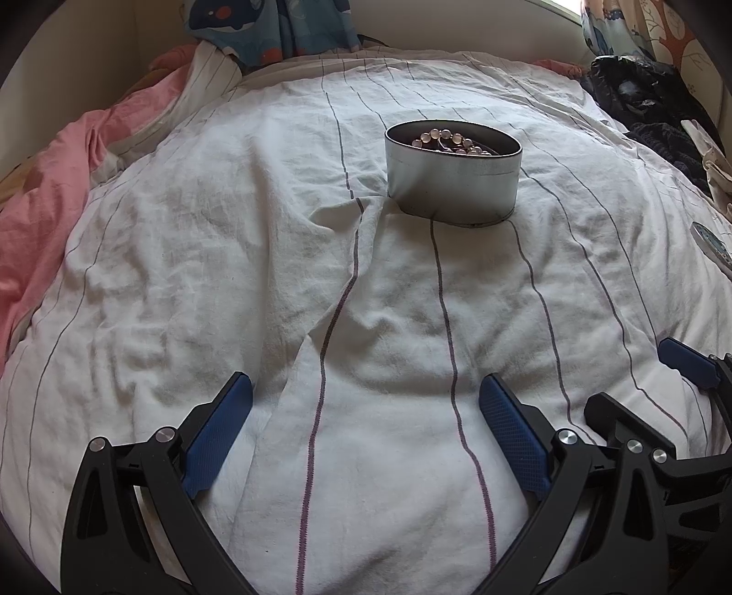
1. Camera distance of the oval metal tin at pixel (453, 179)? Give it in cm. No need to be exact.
15 cm
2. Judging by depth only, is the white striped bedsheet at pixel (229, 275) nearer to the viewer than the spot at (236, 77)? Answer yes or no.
yes
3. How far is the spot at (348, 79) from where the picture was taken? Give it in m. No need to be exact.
0.50 m
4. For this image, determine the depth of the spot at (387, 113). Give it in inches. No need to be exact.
12 in
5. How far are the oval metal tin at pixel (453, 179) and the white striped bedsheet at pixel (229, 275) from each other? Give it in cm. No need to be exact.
13 cm
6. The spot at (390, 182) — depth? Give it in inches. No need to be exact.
7 in
